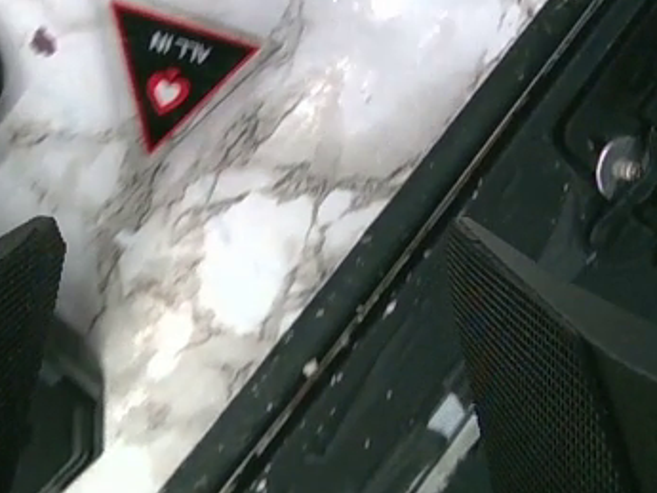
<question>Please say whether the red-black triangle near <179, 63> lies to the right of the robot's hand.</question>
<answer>No</answer>
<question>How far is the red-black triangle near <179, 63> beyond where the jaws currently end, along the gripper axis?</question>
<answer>11.3 cm</answer>
